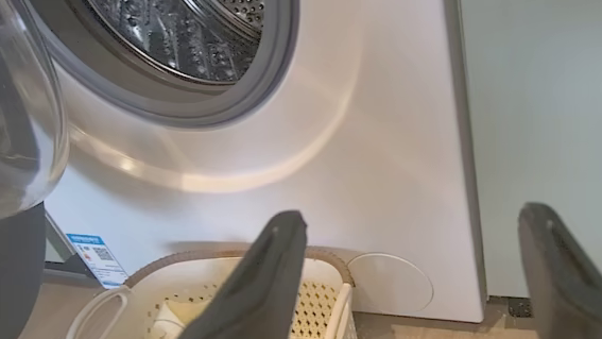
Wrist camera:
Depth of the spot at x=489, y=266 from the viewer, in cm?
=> Roughly 53.0 centimetres.
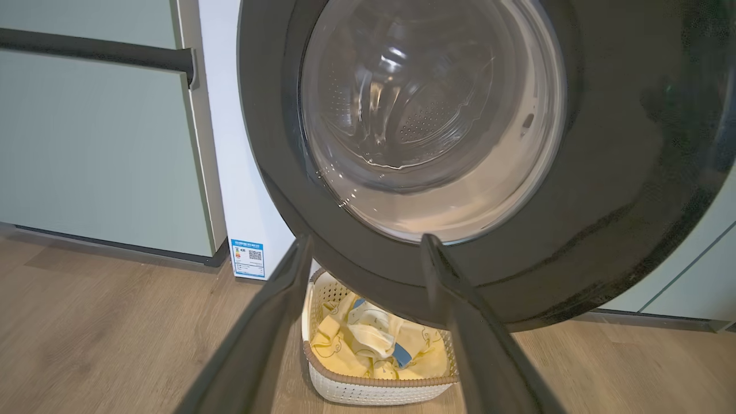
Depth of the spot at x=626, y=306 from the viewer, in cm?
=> Roughly 66.8 centimetres.
